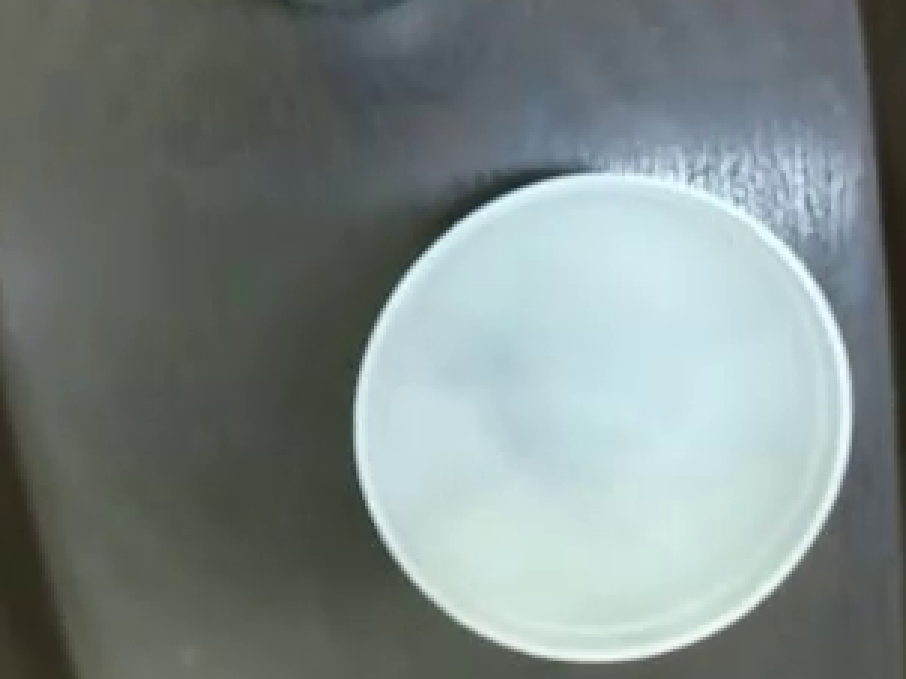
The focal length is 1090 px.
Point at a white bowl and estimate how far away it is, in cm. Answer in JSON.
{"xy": [599, 417], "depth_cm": 27.2}
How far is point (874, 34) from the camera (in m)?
0.273
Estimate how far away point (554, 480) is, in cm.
27.2
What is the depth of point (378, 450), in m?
0.235
